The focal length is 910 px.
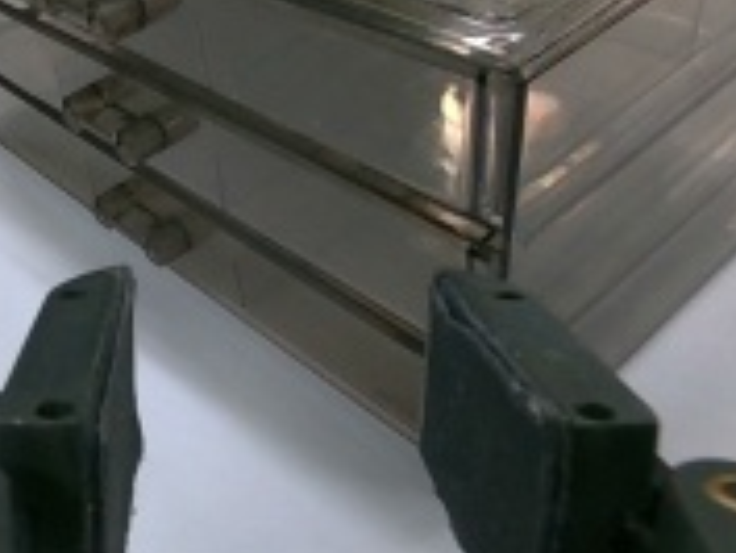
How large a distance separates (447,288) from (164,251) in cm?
16.7

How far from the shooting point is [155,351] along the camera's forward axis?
24.1 centimetres

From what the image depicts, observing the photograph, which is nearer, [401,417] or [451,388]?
[451,388]

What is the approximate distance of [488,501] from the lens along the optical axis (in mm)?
86

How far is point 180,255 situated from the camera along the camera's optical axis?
0.824 ft

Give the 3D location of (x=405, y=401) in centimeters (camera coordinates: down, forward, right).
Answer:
(2.8, 20.8, 0.7)

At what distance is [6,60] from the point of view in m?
0.273

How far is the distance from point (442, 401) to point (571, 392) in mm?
20

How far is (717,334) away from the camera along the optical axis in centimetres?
23.8

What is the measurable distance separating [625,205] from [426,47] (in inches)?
2.57

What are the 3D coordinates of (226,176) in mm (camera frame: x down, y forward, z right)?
(-24, 214, -34)

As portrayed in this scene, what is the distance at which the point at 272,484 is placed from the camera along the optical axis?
209mm

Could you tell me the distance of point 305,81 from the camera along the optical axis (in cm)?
17.6

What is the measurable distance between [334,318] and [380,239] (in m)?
0.035

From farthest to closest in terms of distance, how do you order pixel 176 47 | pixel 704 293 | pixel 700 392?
pixel 704 293 → pixel 700 392 → pixel 176 47

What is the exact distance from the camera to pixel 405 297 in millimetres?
187

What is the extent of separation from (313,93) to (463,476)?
103mm

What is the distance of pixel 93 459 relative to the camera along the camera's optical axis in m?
0.071

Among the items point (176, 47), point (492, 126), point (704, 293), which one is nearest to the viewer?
point (492, 126)

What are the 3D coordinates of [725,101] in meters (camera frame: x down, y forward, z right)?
(-0.037, 0.207, 0.073)

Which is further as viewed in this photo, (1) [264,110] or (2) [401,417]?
(2) [401,417]

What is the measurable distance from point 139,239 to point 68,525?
0.197 m

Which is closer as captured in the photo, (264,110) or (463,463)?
(463,463)
